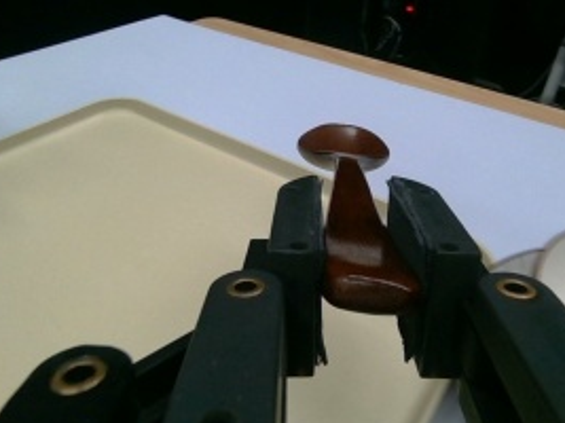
Checking the cream tray near <26, 252> against the brown wooden spoon near <350, 210>, the one with less depth is the brown wooden spoon.
The depth of the spot at <369, 413> is 0.208 meters.
From the viewpoint of this photo, the spot at <424, 402> is 0.203 meters away.
Seen from the camera, the spot at <56, 51> lies at a depth of 0.572 meters.
When the spot at <337, 79> and the spot at <341, 411> are compared by distance to the camera, the closer is the spot at <341, 411>.
In this photo, of the spot at <267, 83> and the spot at <371, 383>, the more distant one is the spot at <267, 83>.
